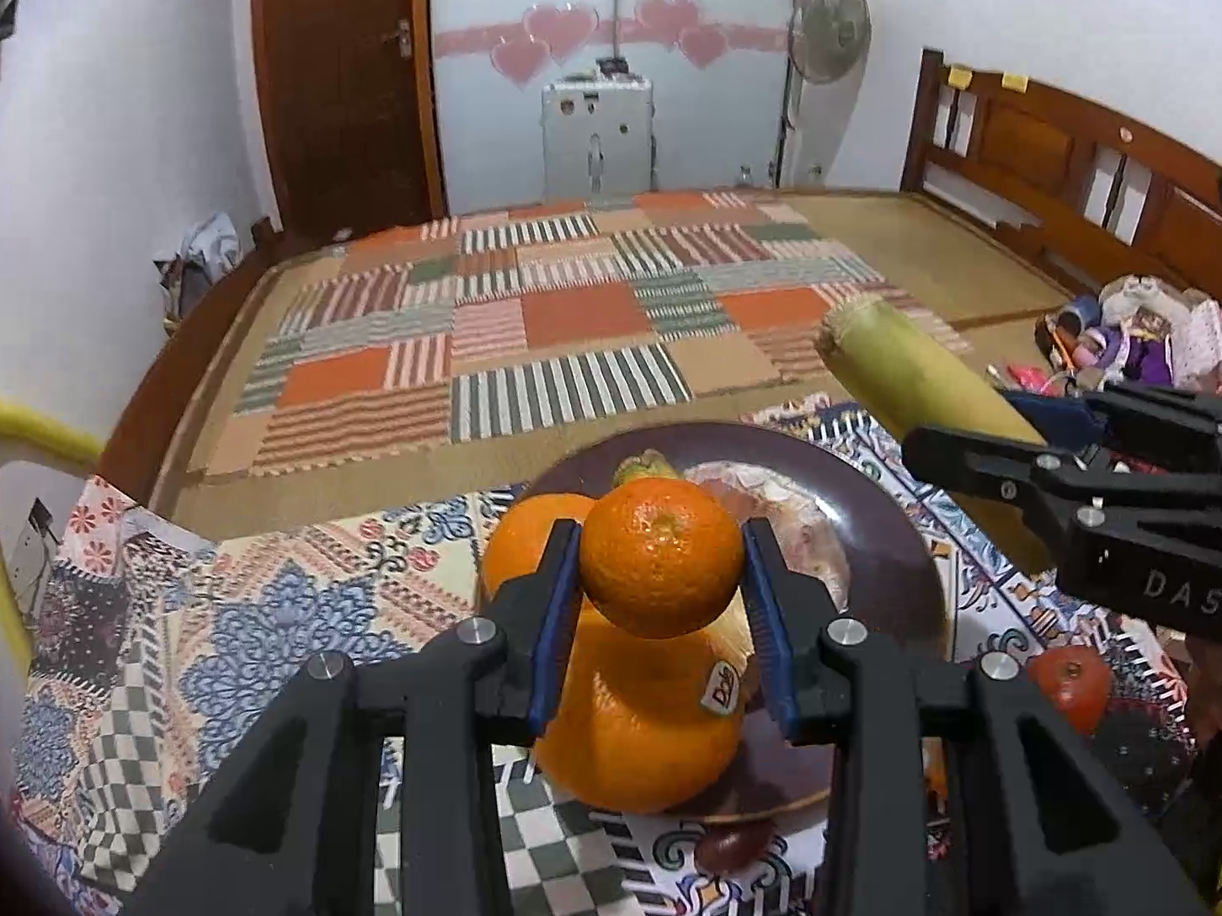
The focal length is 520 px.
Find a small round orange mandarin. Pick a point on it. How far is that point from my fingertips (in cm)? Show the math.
Where the fingertips would meet: pixel (664, 537), depth: about 13.1 cm
Small round orange mandarin: pixel (662, 556), depth: about 9.9 cm
Forward = object depth - fingertip depth = 9.9 - 13.1 = -3.2 cm
Right of the fingertips: about 0.0 cm
Down from the fingertips: about -0.4 cm
Distance = sqrt(forward^2 + right^2 + down^2) = sqrt((-3.2)^2 + 0.0^2 + (-0.4)^2) = 3.2 cm
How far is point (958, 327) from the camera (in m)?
0.813
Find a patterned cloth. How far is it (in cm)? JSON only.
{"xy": [269, 618], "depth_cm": 19.0}
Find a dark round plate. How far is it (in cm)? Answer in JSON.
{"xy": [883, 534], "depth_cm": 22.1}
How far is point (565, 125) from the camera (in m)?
1.476
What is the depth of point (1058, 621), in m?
0.194
